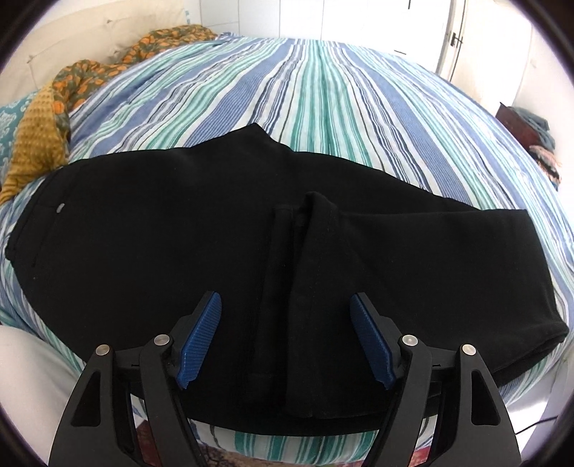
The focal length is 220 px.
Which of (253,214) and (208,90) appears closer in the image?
(253,214)

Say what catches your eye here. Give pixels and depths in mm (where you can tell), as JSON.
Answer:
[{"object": "black pants", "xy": [201, 244], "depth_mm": 142}, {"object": "bed", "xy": [323, 93], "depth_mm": 345}, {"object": "orange patterned blanket", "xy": [89, 76]}]

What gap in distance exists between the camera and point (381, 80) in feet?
1.448

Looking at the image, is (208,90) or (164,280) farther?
(208,90)

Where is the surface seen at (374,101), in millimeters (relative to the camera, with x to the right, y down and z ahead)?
(176, -264, 344)

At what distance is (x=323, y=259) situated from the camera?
0.127 meters

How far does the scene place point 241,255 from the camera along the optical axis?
5.47 inches

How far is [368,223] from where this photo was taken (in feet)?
0.486

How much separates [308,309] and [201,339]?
0.057 metres

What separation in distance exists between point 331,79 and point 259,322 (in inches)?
19.99

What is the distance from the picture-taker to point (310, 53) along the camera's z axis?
0.658 metres

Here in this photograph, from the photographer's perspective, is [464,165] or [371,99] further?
[371,99]

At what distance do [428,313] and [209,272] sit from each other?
0.478ft

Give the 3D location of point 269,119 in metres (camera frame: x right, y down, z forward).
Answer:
(-0.020, -0.167, 0.281)

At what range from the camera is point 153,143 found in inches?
9.87

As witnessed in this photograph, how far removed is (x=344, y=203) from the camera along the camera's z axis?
0.547 feet

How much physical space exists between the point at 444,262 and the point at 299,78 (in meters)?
0.460

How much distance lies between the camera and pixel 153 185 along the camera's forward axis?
0.155 m
